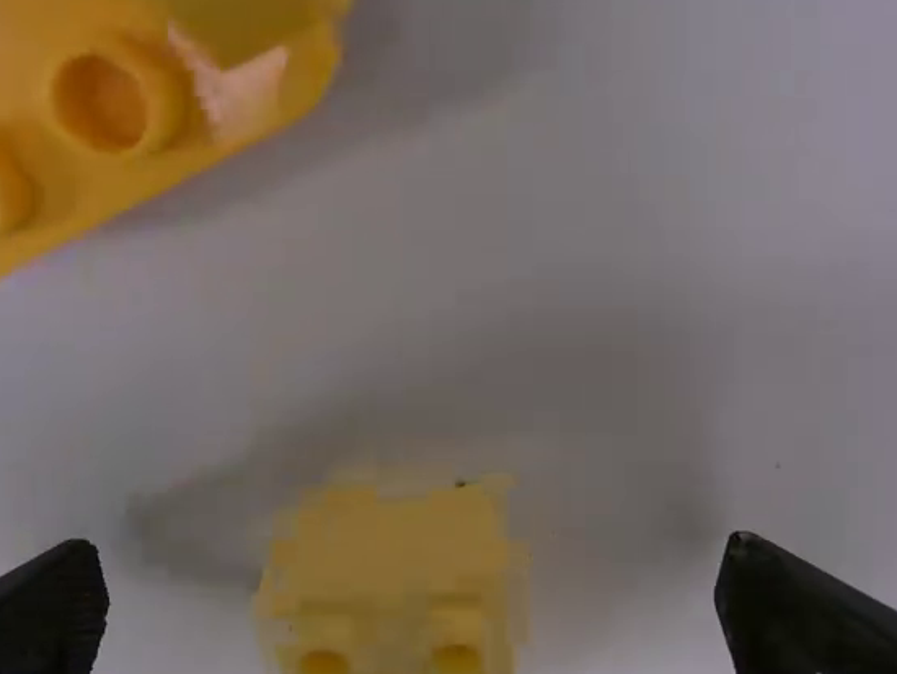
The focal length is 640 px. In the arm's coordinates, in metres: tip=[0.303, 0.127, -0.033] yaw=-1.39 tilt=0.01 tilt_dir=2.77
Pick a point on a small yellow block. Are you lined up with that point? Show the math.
Small yellow block: at (395, 585)
Spot straight below the gripper: (409, 573)
Gap right in the picture: about -0.002 m
Gap up in the picture: about 0.013 m
Picture right, in the arm's axes = (cos(yaw), sin(yaw)) = (cos(-1.39), sin(-1.39)) = (0.180, -0.984)
Picture up, in the arm's axes = (-sin(yaw), cos(yaw)) = (0.984, 0.180)
Move = gap right * picture right + gap up * picture up = -0.002 * (0.180, -0.984) + 0.013 * (0.984, 0.180) = (0.012, 0.004) m
New position = tip + move = (0.303, 0.127) + (0.012, 0.004) = (0.315, 0.131) m
Length of the move = sqrt(0.012^2 + 0.004^2) = 0.013 m
Lined up (within 0.02 m)? 0.013 < 0.02, so yes
